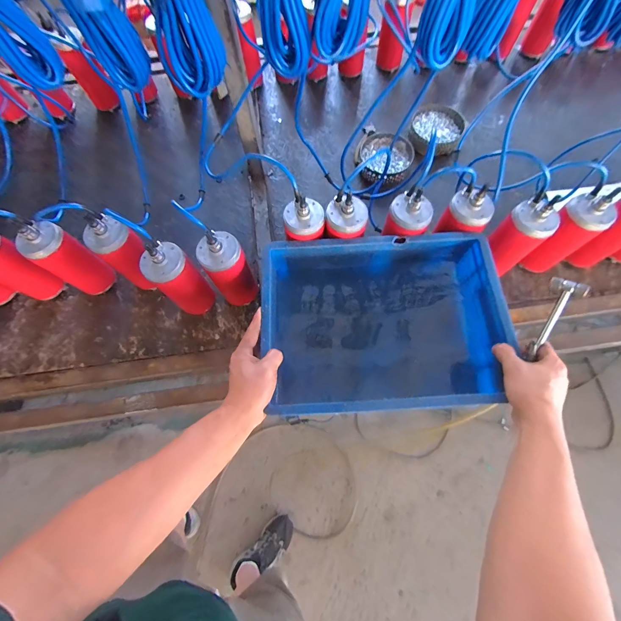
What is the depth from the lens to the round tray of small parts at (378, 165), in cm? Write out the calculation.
Edges: (354, 158), (414, 158)
Physical size across the view ≈ 15.7 cm
Size in the image = 414 - 354 = 60 px
Focal length ≈ 300 px
Distance = focal length * physical size / size in the image = 300 * 15.7 / 60 = 78.5 cm
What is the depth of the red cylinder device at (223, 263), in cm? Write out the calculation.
Edges: (206, 231), (252, 302)
Physical size across the view ≈ 16.3 cm
Size in the image = sqrt((252 - 206)^2 + (302 - 231)^2) = 85 px
Distance = focal length * physical size / size in the image = 300 * 16.3 / 85 = 57.5 cm
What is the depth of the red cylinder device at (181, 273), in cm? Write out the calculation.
Edges: (145, 246), (212, 307)
Physical size across the view ≈ 17.3 cm
Size in the image = sqrt((212 - 145)^2 + (307 - 246)^2) = 91 px
Distance = focal length * physical size / size in the image = 300 * 17.3 / 91 = 57.0 cm
